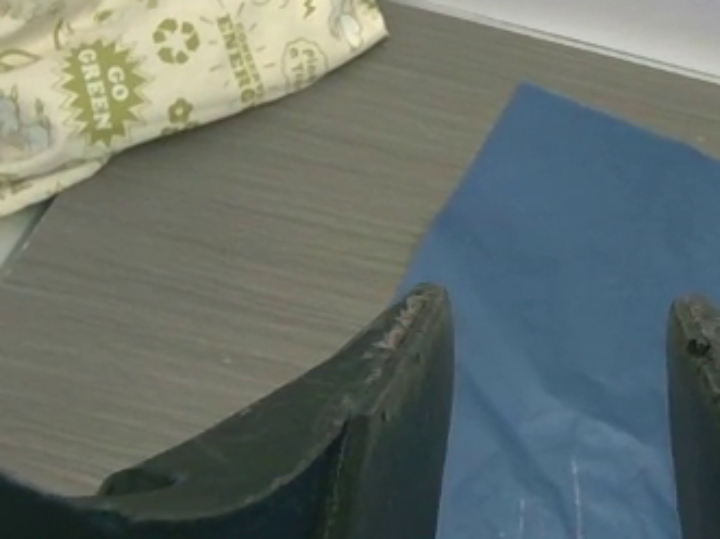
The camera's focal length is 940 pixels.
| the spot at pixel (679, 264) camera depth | 637 millimetres. |
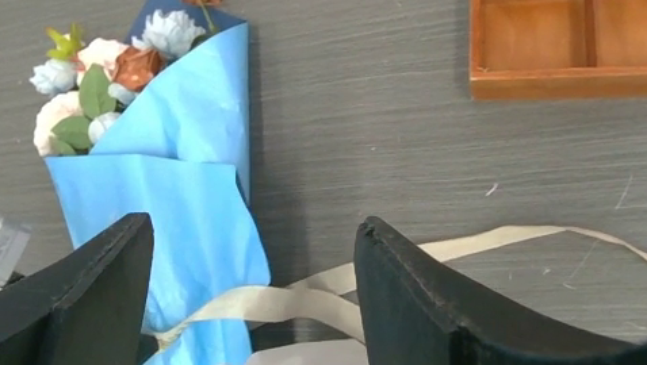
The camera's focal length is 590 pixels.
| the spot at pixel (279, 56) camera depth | 557 millimetres. |
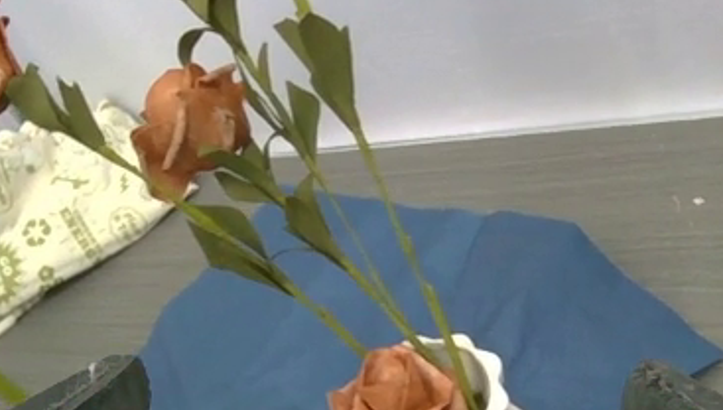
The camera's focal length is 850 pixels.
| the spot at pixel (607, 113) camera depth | 804 millimetres. |
